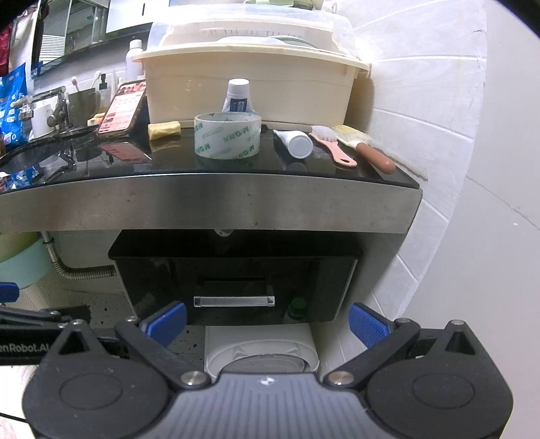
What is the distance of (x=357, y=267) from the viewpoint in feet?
1.564

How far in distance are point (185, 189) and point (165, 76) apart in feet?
0.853

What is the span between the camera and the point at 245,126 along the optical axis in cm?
25.4

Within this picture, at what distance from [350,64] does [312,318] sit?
1.666 feet

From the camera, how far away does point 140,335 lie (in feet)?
0.246

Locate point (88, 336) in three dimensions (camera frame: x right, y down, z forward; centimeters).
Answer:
(-6.4, 3.3, 6.7)

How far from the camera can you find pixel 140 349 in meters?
0.067

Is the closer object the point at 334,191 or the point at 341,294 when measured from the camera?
the point at 334,191

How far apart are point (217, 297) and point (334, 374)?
1.273 feet

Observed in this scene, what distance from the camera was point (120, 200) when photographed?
245mm

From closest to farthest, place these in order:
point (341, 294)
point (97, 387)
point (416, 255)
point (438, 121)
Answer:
point (97, 387) → point (438, 121) → point (416, 255) → point (341, 294)

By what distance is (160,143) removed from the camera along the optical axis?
322 mm

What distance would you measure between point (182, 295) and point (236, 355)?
0.204 metres

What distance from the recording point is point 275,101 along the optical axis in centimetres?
38.8

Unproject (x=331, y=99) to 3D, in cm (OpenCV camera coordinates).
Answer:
(11.1, -26.2, 39.1)

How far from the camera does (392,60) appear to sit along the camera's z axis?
11.64 inches

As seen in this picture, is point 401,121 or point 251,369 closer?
point 401,121

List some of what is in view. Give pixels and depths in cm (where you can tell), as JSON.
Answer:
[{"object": "pink brush", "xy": [332, 145], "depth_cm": 34.2}, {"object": "white wall", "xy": [455, 169], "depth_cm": 21.8}, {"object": "yellow soap bar", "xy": [164, 129], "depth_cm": 33.6}, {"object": "cream dish bin", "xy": [250, 91]}, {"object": "tape roll", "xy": [226, 135], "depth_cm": 25.2}, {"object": "brown-handled brush", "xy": [366, 149], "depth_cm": 31.5}]
